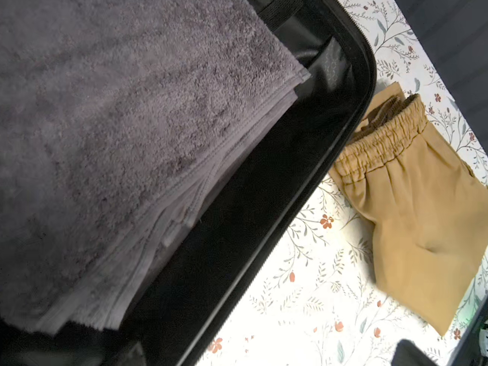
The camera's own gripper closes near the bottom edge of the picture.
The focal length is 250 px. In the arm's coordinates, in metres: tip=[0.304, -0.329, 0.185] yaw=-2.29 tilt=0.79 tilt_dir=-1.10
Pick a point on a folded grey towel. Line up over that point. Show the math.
Folded grey towel: at (63, 141)
Spot straight below the gripper: (224, 327)
Error right in the image ≈ -0.111 m
Error up in the image ≈ 0.114 m
Image right, in the arm's axes = (cos(yaw), sin(yaw)) = (cos(-2.29), sin(-2.29)) = (-0.659, -0.752)
Image up, in the arm's axes = (-sin(yaw), cos(yaw)) = (0.752, -0.659)
Move = error right · image right + error up · image up = -0.111 · (-0.659, -0.752) + 0.114 · (0.752, -0.659) = (0.159, 0.008) m
New position = tip + move = (0.304, -0.329) + (0.159, 0.008) = (0.463, -0.321) m
Length of the move = √(0.159² + 0.008²) = 0.159 m
Lined up before moving (within 0.02 m)? 0.159 ≥ 0.02, so no
